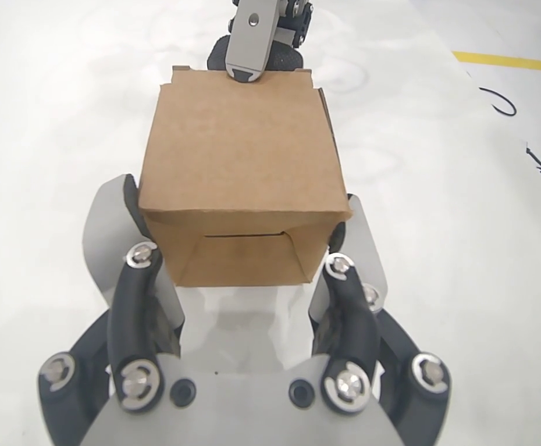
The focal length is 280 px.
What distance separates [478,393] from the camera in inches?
6.35

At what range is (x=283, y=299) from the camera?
0.557 ft

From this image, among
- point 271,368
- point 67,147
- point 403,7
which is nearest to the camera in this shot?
point 271,368

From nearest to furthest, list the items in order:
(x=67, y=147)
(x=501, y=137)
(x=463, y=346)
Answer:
1. (x=463, y=346)
2. (x=67, y=147)
3. (x=501, y=137)

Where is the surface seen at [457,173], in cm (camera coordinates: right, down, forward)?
(15.8, -4.2, 24.1)

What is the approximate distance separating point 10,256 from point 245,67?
18.2 cm

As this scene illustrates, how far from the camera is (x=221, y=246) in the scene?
0.119 m

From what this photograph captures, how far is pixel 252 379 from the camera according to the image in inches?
2.40

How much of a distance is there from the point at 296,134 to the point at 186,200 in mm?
55

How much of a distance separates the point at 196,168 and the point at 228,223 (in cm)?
2.4

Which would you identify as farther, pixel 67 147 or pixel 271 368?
pixel 67 147

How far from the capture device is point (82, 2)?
29.9 centimetres

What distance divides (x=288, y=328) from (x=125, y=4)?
41.1 centimetres

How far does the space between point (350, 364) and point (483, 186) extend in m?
0.243

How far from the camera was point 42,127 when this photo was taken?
0.668 ft

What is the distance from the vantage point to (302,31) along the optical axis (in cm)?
17.3

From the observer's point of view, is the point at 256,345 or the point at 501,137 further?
the point at 501,137

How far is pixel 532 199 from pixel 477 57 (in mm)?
1737

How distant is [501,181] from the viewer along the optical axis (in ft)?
0.798

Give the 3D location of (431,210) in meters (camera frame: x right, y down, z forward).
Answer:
(0.122, -0.009, 0.218)

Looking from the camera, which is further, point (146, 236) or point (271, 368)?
point (271, 368)

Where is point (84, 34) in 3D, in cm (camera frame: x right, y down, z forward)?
(-20.7, -21.0, 26.8)

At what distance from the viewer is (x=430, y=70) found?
0.317m
